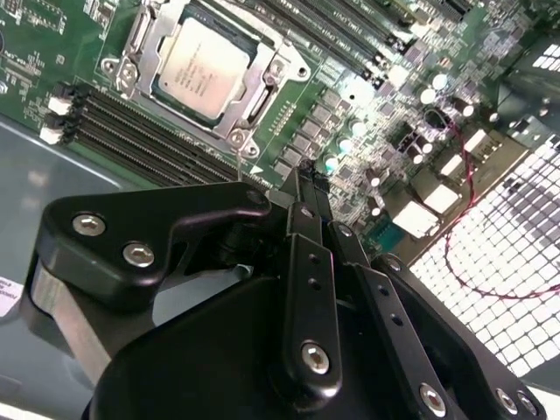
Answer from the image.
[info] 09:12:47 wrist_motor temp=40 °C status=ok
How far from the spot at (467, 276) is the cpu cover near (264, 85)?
Roughly 6 inches
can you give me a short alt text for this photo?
a black robotic gripper reaching over a green circuit board with a processor in its socket.
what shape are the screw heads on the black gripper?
the screw heads are round.
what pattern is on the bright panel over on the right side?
a grid of dark lines
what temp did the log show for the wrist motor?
the log showed 40 °C for the wrist motor.
